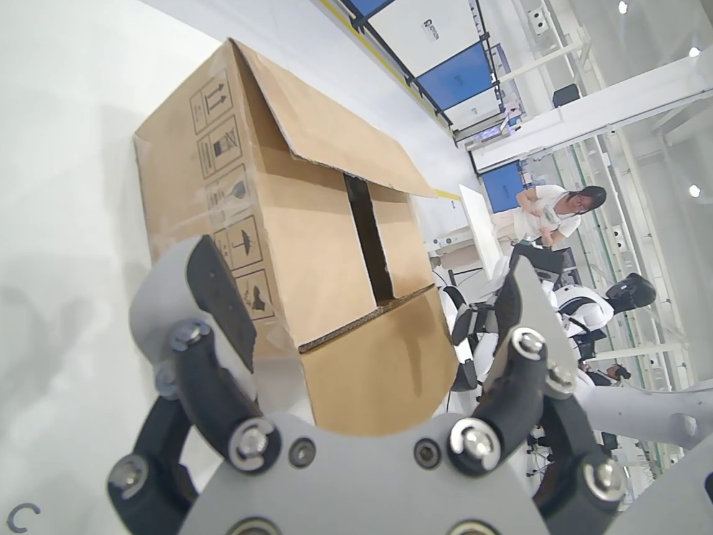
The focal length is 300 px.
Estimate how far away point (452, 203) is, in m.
4.228
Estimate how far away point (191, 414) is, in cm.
6.5
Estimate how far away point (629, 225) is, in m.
5.275
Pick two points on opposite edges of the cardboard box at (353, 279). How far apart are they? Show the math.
Actual span: about 43.4 cm
Opposite edges: (171, 96), (453, 379)
Apparent span = sqrt((453 - 171)^2 + (379 - 96)^2) = 400 px
